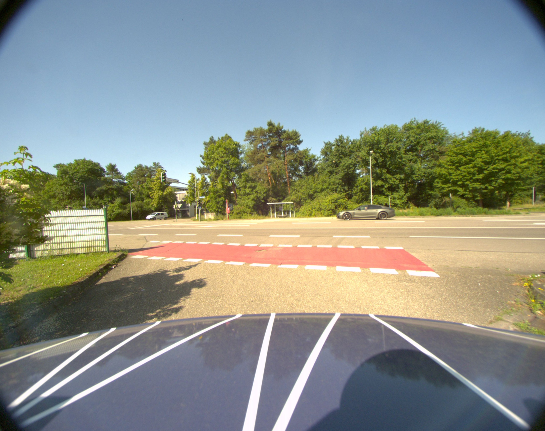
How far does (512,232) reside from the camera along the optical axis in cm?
834

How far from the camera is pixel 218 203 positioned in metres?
35.8

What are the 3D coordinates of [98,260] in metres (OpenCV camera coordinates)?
(-5.56, 1.36, 6.06)

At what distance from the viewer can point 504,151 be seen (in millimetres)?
19057

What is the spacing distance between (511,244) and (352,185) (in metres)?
29.9

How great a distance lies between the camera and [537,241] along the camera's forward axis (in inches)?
261

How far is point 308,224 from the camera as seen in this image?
50.7 feet

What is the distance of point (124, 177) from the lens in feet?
171

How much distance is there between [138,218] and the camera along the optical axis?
164 ft

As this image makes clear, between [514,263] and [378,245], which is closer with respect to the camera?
[514,263]

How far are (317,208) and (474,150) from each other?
58.8 feet

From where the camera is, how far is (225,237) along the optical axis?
10.4 m

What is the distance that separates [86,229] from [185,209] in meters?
70.7

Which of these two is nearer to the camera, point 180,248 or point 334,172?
point 180,248

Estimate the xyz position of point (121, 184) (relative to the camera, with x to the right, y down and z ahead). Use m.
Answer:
(-43.11, -9.45, 54.05)

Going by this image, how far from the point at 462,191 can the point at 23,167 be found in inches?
1246

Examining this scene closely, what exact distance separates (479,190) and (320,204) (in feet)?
57.2

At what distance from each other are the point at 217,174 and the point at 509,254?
130 ft

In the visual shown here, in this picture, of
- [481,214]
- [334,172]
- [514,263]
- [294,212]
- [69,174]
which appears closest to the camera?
[514,263]

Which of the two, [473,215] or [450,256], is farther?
[473,215]

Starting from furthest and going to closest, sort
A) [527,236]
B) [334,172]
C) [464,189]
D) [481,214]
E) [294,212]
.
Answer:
[334,172]
[294,212]
[464,189]
[481,214]
[527,236]

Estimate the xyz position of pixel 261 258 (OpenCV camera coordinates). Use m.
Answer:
(-0.37, 1.30, 6.11)

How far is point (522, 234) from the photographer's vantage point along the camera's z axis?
25.4ft
